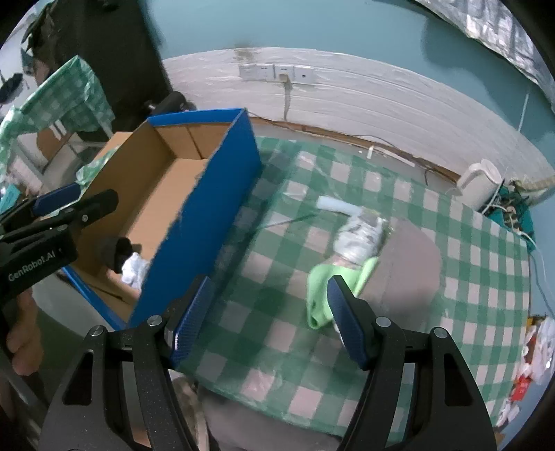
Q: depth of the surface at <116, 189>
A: 31.5 centimetres
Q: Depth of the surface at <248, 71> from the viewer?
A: 77.9 centimetres
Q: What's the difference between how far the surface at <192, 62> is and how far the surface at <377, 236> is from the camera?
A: 56.9 centimetres
